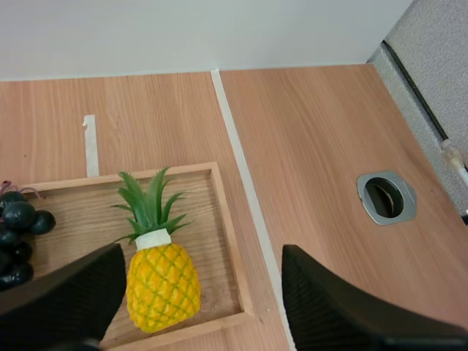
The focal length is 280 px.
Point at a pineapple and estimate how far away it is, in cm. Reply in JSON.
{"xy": [163, 284], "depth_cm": 20.9}
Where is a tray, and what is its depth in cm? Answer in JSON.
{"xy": [90, 224], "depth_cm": 27.1}
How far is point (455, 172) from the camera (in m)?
0.372
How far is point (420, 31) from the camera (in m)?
0.383
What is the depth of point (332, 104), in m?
0.412
